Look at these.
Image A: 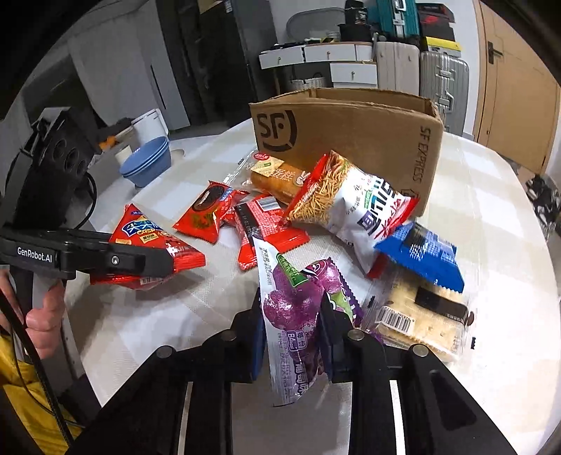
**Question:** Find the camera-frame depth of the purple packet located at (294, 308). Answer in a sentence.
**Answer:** The range from the camera to the purple packet located at (294, 308) is 4.1 in.

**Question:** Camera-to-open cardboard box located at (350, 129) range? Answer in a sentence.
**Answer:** The depth of the open cardboard box located at (350, 129) is 6.4 in.

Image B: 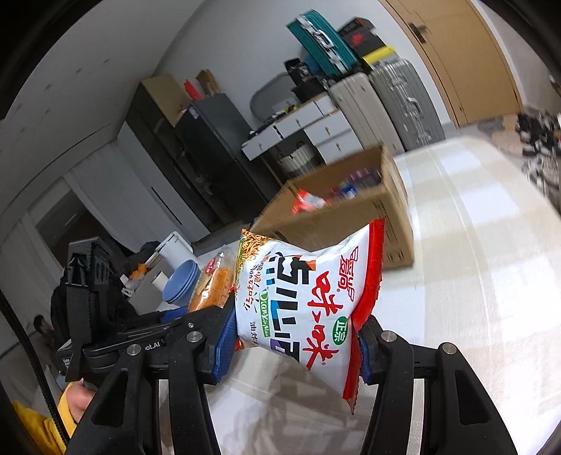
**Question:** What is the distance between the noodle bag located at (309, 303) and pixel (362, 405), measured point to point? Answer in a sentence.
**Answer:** distance from the noodle bag located at (309, 303) to pixel (362, 405) is roughly 5.2 in

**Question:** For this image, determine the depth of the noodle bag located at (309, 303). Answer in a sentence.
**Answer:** The camera sees the noodle bag located at (309, 303) at a depth of 3.5 in.

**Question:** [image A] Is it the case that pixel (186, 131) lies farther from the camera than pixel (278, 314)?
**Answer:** yes

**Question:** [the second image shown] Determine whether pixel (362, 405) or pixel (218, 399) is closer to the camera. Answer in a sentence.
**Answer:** Looking at pixel (362, 405) and pixel (218, 399), what sits nearer the lens is pixel (362, 405).

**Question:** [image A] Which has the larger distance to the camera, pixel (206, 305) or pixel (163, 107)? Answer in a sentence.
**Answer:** Of pixel (206, 305) and pixel (163, 107), the more remote from the camera is pixel (163, 107).

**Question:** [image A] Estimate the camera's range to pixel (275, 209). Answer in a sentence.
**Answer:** From where the picture was taken, pixel (275, 209) is about 7.6 in away.

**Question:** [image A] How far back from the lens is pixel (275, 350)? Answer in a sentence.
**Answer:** Relative to the camera, pixel (275, 350) sits at a depth of 3.7 in.

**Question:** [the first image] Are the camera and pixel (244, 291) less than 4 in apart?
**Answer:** no

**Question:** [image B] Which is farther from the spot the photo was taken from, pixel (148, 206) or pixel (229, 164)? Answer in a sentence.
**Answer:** Of pixel (148, 206) and pixel (229, 164), the one farther from the camera is pixel (148, 206).

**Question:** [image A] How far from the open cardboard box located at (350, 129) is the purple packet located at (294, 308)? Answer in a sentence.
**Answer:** The purple packet located at (294, 308) and the open cardboard box located at (350, 129) sit about 5.9 in from each other.

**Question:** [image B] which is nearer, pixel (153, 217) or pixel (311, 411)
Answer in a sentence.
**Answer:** Between pixel (153, 217) and pixel (311, 411), the one that comes first in depth is pixel (311, 411).

